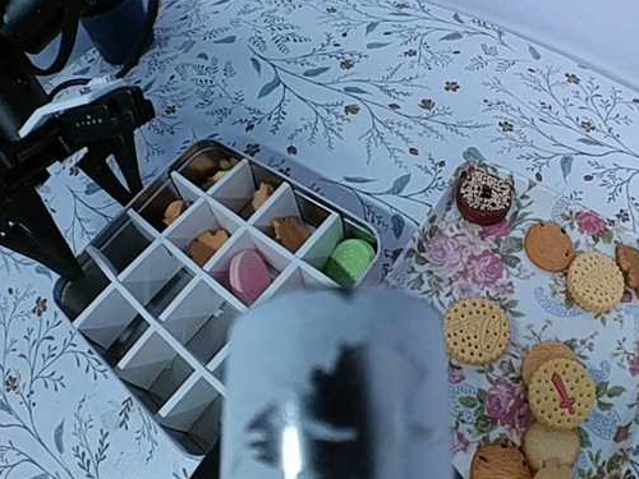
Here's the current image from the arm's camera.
If the robot's rightward approach in the camera view was meant to end in line with the pink cookie, which error did it make, overshot or stopped short?
=> overshot
Without any mirroring error, which side of the gripper does the pink cookie show up on in the camera image, left or right?
=> left
